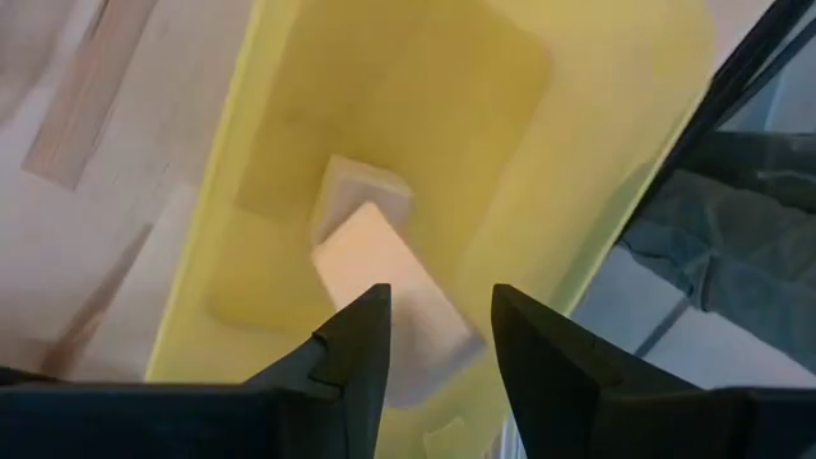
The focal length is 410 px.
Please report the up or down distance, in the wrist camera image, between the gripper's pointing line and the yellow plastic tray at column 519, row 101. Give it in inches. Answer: I'd say 2 inches up.
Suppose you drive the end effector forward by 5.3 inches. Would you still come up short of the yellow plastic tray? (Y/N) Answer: N
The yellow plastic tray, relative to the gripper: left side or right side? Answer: That's right.
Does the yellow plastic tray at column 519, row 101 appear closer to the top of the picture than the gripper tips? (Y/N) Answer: Y.
